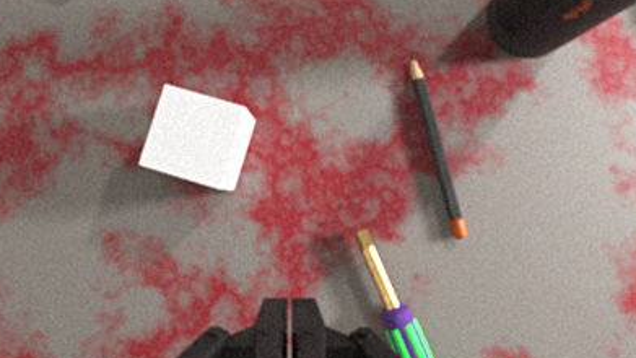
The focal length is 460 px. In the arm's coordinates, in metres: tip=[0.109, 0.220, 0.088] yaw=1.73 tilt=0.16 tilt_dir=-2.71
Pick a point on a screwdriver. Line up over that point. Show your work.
Screwdriver: pixel (400, 319)
Where the gripper would land: (297, 273)
Gap right in the image ≈ 0.057 m
Gap up in the image ≈ -0.020 m
Image right, in the arm's axes = (cos(yaw), sin(yaw)) = (cos(1.73), sin(1.73)) = (-0.159, 0.987)
Image up, in the arm's axes = (-sin(yaw), cos(yaw)) = (-0.987, -0.159)
Move = gap right × image right + gap up × image up = 0.057 × (-0.159, 0.987) + (-0.020) × (-0.987, -0.159) = (0.011, 0.059) m
New position = tip + move = (0.109, 0.220) + (0.011, 0.059) = (0.120, 0.279) m
Length of the move = √(0.011² + 0.059²) = 0.060 m
Lined up before the move (within 0.02 m)? 0.060 ≥ 0.02, so no
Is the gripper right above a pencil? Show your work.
Pencil: pixel (438, 152)
Where the gripper would land: (297, 273)
Gap right in the image ≈ 0.081 m
Gap up in the image ≈ 0.071 m
Image right, in the arm's axes = (cos(yaw), sin(yaw)) = (cos(1.73), sin(1.73)) = (-0.159, 0.987)
Image up, in the arm's axes = (-sin(yaw), cos(yaw)) = (-0.987, -0.159)
Move = gap right × image right + gap up × image up = 0.081 × (-0.159, 0.987) + 0.071 × (-0.987, -0.159) = (-0.083, 0.069) m
New position = tip + move = (0.109, 0.220) + (-0.083, 0.069) = (0.026, 0.289) m
Length of the move = √((-0.083)² + 0.069²) = 0.108 m
Lined up (within 0.02 m)? 0.108 ≥ 0.02, so no
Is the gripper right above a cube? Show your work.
Cube: pixel (197, 137)
Where the gripper would land: (297, 273)
Gap right in the image ≈ -0.050 m
Gap up in the image ≈ 0.075 m
Image right, in the arm's axes = (cos(yaw), sin(yaw)) = (cos(1.73), sin(1.73)) = (-0.159, 0.987)
Image up, in the arm's axes = (-sin(yaw), cos(yaw)) = (-0.987, -0.159)
Move = gap right × image right + gap up × image up = -0.050 × (-0.159, 0.987) + 0.075 × (-0.987, -0.159) = (-0.066, -0.061) m
New position = tip + move = (0.109, 0.220) + (-0.066, -0.061) = (0.043, 0.159) m
Length of the move = √((-0.066)² + (-0.061)²) = 0.090 m
Lined up (within 0.02 m)? 0.090 ≥ 0.02, so no
